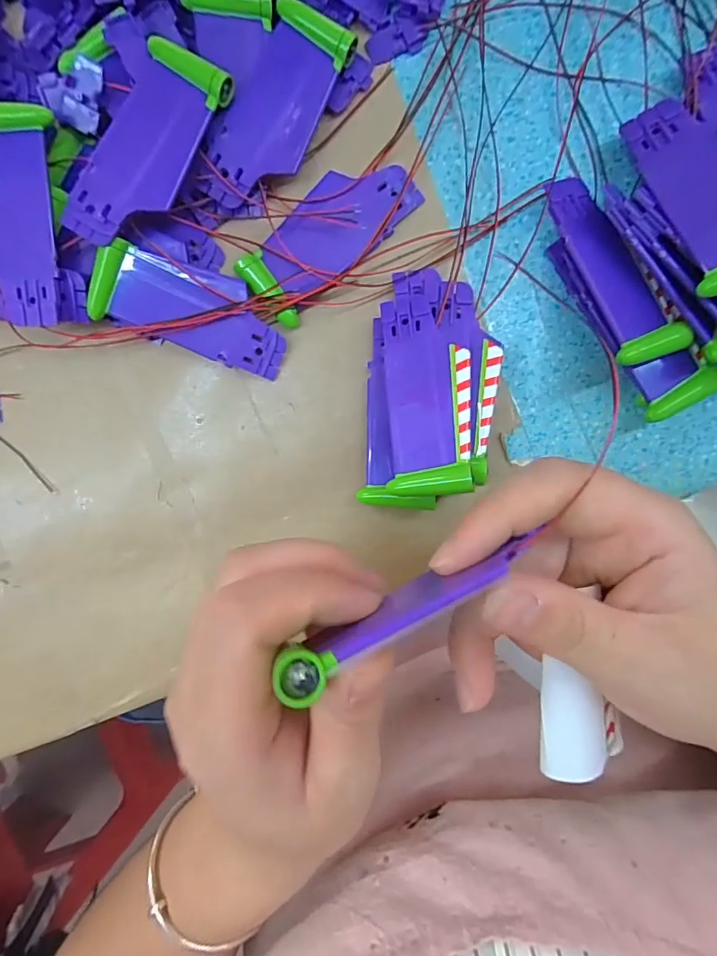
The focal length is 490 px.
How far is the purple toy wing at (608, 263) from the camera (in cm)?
21.7
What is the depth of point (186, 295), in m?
0.218
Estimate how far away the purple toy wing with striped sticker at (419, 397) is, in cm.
21.8
